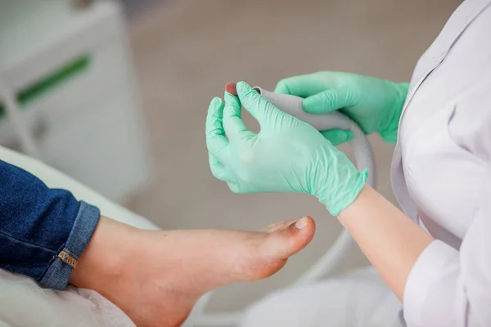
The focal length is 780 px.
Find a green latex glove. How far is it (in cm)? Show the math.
Location: (277, 154)
Edges: (206, 119), (358, 191)
Span in the image = sqrt((358 - 206)^2 + (191 - 119)^2) = 168 px
Actual span ≈ 17.2 cm
Distance = focal length * actual span / span in the image = 780 * 17.2 / 168 = 79.9 cm
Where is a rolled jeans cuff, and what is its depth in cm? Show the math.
Location: (71, 248)
Edges: (49, 288), (94, 207)
Span in the image = sqrt((94 - 49)^2 + (288 - 207)^2) = 93 px
Actual span ≈ 10.1 cm
Distance = focal length * actual span / span in the image = 780 * 10.1 / 93 = 84.7 cm
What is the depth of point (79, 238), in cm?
85.3
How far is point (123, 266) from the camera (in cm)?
87.3
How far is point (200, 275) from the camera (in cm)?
86.6
